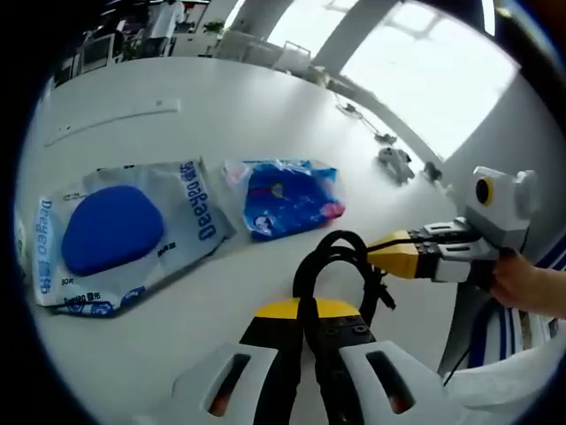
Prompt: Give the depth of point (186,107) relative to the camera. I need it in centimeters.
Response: 23.7 cm

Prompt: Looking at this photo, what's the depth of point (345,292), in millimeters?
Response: 182 mm

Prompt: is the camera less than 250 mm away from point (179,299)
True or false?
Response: True

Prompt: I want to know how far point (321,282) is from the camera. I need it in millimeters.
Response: 176 mm

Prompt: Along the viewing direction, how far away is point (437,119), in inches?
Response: 54.0 in

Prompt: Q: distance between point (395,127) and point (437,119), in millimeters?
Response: 511 mm

